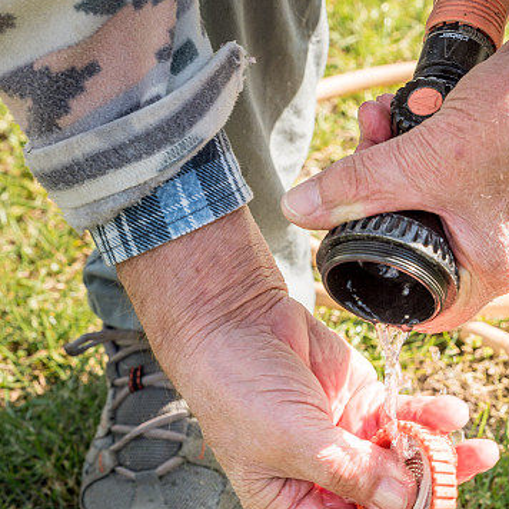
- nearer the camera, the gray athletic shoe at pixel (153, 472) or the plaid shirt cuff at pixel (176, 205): plaid shirt cuff
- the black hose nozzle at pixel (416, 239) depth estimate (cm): 62
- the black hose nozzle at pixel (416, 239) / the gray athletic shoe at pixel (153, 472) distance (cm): 31
